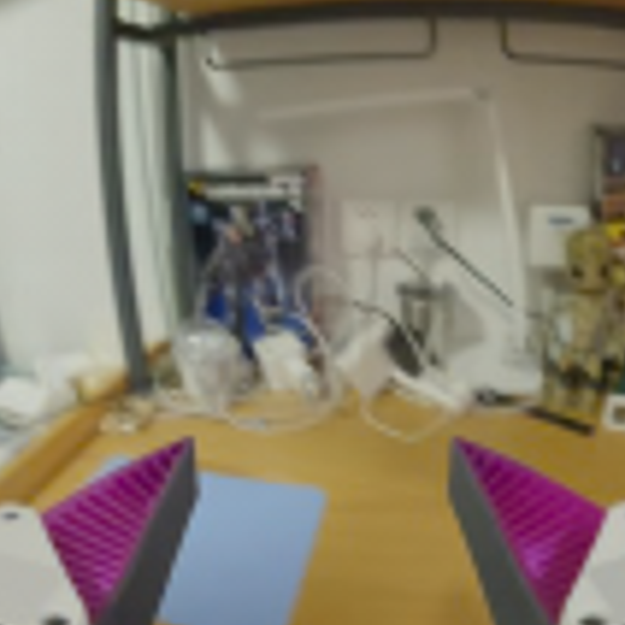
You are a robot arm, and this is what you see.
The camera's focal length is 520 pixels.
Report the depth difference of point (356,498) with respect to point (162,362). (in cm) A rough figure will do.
-26
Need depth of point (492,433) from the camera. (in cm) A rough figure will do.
61
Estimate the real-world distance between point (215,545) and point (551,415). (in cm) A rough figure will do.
44
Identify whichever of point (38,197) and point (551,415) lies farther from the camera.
point (38,197)
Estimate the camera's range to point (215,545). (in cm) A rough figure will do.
47
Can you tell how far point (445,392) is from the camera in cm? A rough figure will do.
65
